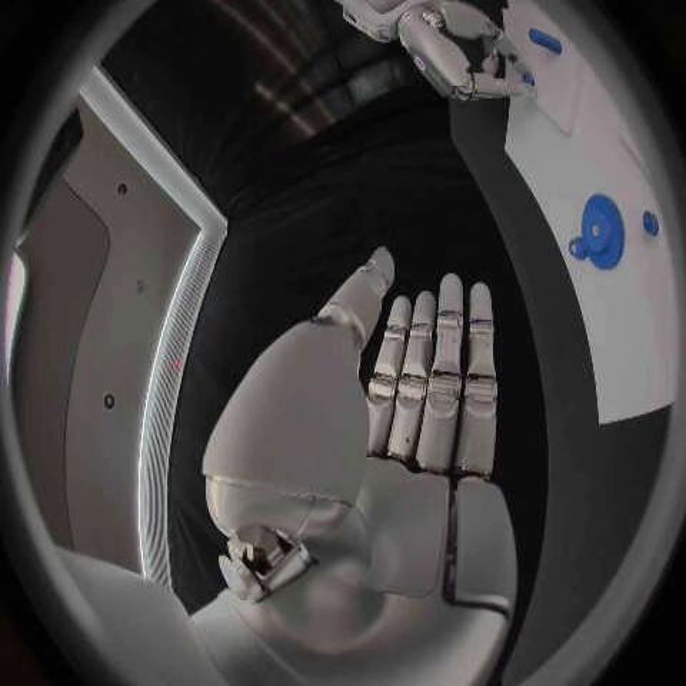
nearer the camera, the surface at (x=295, y=266) or the surface at (x=206, y=279)	The surface at (x=295, y=266).
measured distance the surface at (x=243, y=263) to the surface at (x=250, y=199)	654 mm.
distance from the surface at (x=362, y=176) to the surface at (x=295, y=266)	572 mm.
Euclidean distance the surface at (x=222, y=330) to the surface at (x=287, y=316)	565 mm.
nearest pick (the surface at (x=362, y=176), the surface at (x=250, y=199))	The surface at (x=362, y=176).
the surface at (x=287, y=316) or the surface at (x=243, y=263) farther away	The surface at (x=243, y=263).
camera depth of the surface at (x=222, y=330)	1098 mm.
